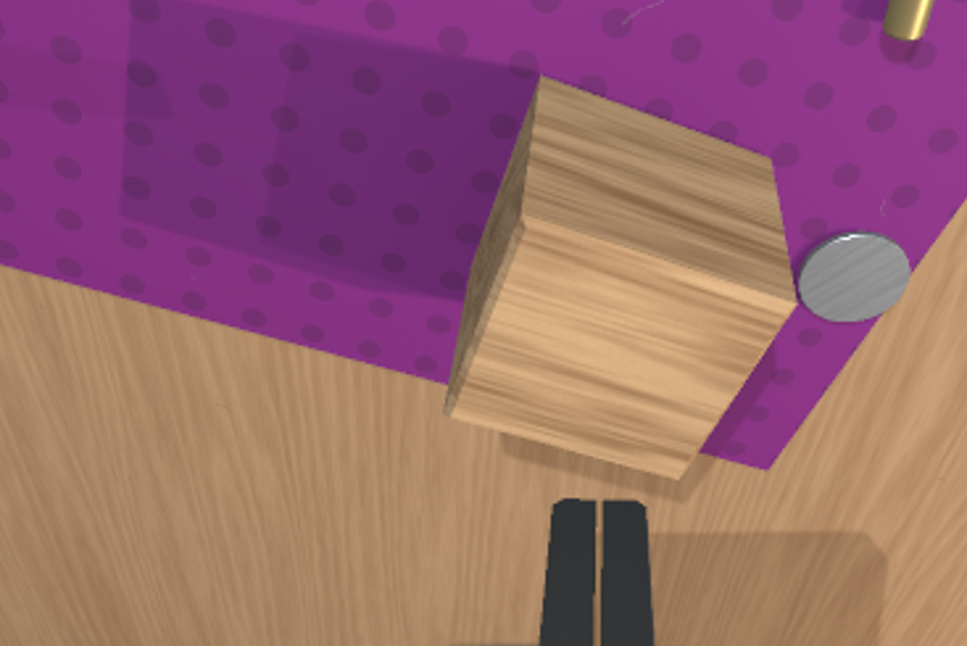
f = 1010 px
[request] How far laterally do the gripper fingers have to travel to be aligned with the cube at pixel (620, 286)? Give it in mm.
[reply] Estimate: 3 millimetres to the right.
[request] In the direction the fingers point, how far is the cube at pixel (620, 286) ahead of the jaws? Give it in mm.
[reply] It's 46 millimetres.
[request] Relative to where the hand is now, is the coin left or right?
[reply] Going by the photo, right.
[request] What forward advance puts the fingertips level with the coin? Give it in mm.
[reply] Around 94 millimetres forward.
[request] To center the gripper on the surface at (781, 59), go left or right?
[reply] For the surface at (781, 59), it's right.
